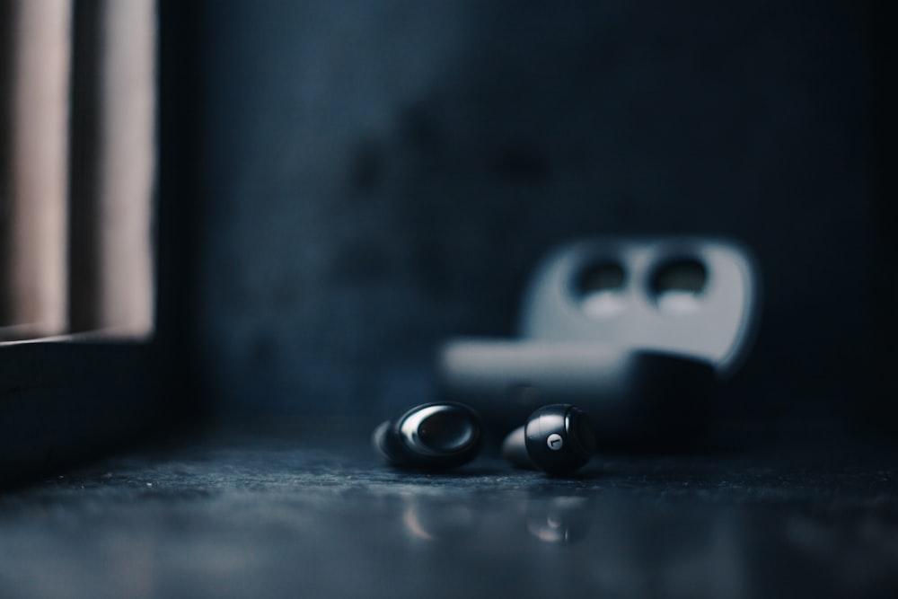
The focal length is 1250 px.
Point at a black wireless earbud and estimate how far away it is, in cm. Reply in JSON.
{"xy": [430, 436], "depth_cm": 24.3}
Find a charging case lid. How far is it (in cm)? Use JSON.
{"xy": [648, 296], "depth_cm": 30.7}
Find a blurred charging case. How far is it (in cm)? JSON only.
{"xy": [618, 339], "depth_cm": 30.7}
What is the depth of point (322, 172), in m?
0.343
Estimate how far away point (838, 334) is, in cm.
32.5
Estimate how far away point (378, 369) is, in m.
0.338
